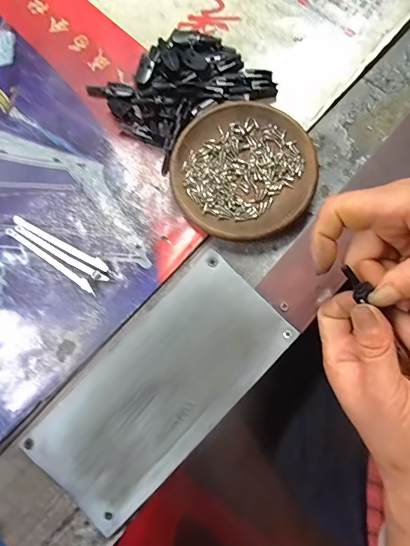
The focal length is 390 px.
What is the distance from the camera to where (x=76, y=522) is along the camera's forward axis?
0.293 meters

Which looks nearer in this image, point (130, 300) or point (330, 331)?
point (330, 331)

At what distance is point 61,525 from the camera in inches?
11.54

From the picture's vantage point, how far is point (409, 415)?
23.0cm

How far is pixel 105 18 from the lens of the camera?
35.5 cm

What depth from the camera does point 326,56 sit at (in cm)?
33.2

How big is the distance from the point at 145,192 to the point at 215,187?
2.34 inches

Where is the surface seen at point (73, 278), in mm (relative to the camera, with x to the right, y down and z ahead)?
(-104, 4, 315)

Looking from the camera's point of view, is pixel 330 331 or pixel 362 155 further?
pixel 362 155

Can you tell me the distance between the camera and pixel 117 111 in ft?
1.097

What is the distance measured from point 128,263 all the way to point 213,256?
6.9 centimetres

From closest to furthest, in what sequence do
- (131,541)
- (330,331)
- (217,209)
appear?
(330,331) → (217,209) → (131,541)

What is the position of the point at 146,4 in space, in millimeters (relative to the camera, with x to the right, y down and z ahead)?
(-54, -249, 354)

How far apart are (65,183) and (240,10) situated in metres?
0.222

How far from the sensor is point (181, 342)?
303mm

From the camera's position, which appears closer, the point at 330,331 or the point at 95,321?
the point at 330,331

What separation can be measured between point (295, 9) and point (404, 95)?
12.6 centimetres

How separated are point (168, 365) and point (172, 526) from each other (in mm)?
451

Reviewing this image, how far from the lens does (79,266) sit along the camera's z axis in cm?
31.6

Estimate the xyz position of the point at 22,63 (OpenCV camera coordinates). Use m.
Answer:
(-0.162, -0.187, 0.347)

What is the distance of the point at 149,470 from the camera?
0.286 metres

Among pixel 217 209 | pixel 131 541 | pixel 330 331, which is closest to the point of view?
pixel 330 331

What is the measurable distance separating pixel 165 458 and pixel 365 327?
0.169m
